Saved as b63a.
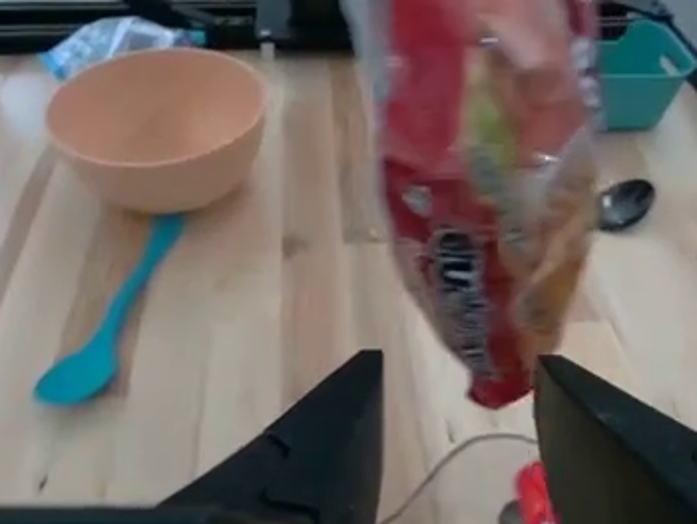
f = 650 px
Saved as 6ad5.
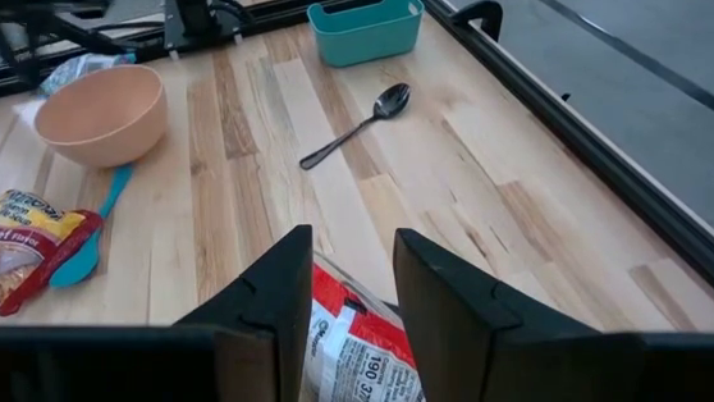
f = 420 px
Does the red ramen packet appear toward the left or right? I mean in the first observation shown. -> right
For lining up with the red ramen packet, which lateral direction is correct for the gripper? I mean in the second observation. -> left
